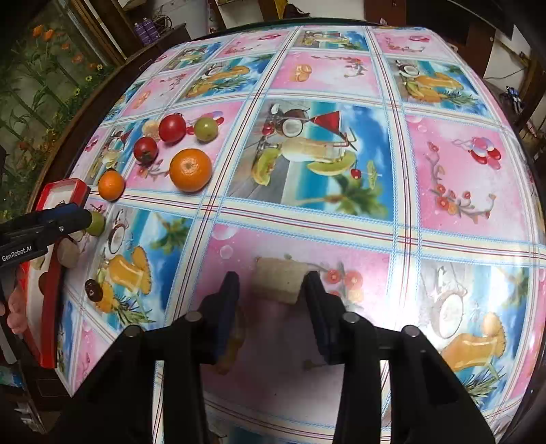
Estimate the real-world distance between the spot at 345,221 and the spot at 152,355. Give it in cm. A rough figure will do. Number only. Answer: 13
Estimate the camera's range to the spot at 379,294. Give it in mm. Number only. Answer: 109
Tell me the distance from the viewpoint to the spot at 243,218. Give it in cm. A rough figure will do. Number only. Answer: 15
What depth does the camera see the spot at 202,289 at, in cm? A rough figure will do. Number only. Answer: 13
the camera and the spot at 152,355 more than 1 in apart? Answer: yep
